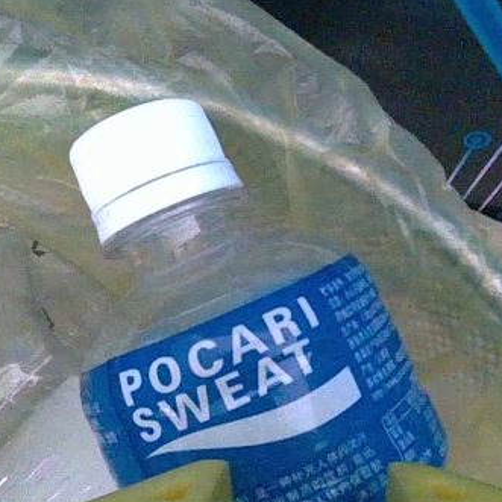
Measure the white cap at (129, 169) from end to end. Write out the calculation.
True span ~ 3.0 cm
Edges: (81, 190), (214, 135)
Span in pixels = sqrt((214 - 81)**2 + (190 - 135)**2) = 144 px
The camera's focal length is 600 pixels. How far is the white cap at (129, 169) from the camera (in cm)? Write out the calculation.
Distance from the camera = focal length * true span / span in pixels = 600 * 3.0 / 144 = 12.5 cm
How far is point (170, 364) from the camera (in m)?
0.104
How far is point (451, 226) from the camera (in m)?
0.126
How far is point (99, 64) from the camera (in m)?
0.126
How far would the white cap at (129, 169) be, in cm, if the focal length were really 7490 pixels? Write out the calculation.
Distance from the camera = focal length * true span / span in pixels = 7490 * 3.0 / 144 = 156.0 cm
